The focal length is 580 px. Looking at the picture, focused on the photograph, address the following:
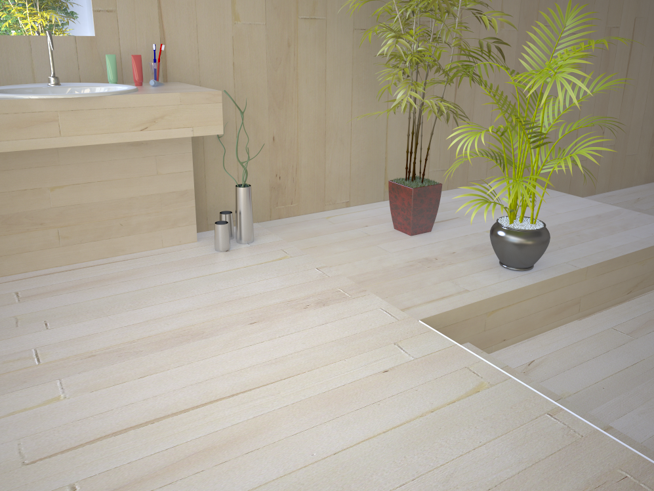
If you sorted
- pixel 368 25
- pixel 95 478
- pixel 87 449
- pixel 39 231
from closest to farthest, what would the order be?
pixel 95 478, pixel 87 449, pixel 39 231, pixel 368 25

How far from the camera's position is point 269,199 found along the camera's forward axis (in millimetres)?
3218

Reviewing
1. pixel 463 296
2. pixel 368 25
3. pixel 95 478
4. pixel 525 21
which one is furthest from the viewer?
pixel 525 21

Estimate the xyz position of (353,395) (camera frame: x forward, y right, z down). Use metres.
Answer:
(1.70, 0.08, 0.43)

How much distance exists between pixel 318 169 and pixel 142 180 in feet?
3.44

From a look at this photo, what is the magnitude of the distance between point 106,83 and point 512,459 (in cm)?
210

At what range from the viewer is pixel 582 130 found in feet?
15.0

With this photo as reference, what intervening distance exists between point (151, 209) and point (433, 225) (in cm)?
144

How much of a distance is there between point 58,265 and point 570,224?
265 centimetres

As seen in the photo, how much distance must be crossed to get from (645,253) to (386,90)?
1653mm

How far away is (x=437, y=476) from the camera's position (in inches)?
55.2

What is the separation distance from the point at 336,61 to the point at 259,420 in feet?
7.21

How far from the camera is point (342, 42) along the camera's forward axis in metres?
3.17

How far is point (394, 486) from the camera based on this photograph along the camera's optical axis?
137cm

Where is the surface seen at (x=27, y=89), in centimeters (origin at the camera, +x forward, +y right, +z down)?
(226, -118, -61)

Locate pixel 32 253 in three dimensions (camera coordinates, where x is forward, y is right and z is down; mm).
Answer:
(2513, -1270, 31)

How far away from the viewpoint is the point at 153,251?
2.79 metres

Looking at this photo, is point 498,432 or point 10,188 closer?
point 498,432

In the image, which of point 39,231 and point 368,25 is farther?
point 368,25

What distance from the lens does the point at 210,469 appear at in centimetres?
142

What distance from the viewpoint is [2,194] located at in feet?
7.81

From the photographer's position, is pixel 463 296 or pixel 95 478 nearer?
pixel 95 478

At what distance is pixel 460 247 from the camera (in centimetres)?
288
